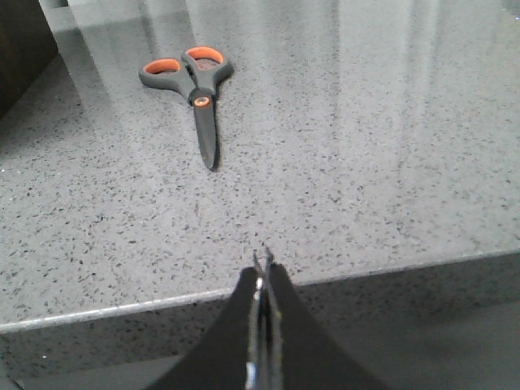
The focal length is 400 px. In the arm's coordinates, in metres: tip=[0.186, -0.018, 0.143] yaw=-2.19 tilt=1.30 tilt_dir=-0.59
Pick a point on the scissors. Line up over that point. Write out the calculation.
Scissors: at (196, 81)
Where the gripper would land: (279, 361)
Error right in the image ≈ -0.053 m
Error up in the image ≈ 0.238 m
Image right, in the arm's axes = (cos(yaw), sin(yaw)) = (cos(-2.19), sin(-2.19)) = (-0.580, -0.814)
Image up, in the arm's axes = (-sin(yaw), cos(yaw)) = (0.814, -0.580)
Move = error right × image right + error up × image up = -0.053 × (-0.580, -0.814) + 0.238 × (0.814, -0.580) = (0.224, -0.095) m
Target = tip + move = (0.186, -0.018) + (0.224, -0.095) = (0.410, -0.113) m
Distance to move = √(0.224² + (-0.095)²) = 0.243 m
Lined up before moving (within 0.02 m)? 0.243 ≥ 0.02, so no
